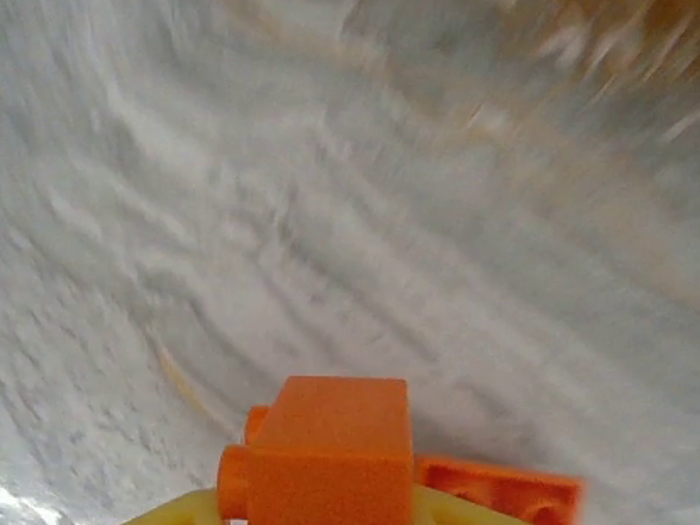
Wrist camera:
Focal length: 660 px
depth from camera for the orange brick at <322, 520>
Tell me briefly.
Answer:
The estimated depth of the orange brick at <322, 520> from the camera is 74 mm.
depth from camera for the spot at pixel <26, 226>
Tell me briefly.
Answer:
The estimated depth of the spot at pixel <26, 226> from the camera is 136 mm.
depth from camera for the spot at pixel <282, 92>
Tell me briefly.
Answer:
The estimated depth of the spot at pixel <282, 92> from the camera is 140 mm.
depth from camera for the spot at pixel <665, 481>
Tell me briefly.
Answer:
The estimated depth of the spot at pixel <665, 481> from the camera is 147 mm.
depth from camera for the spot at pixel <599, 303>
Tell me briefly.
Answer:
The estimated depth of the spot at pixel <599, 303> from the camera is 146 mm.
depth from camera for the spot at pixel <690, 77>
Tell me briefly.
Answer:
The estimated depth of the spot at pixel <690, 77> from the camera is 147 mm.
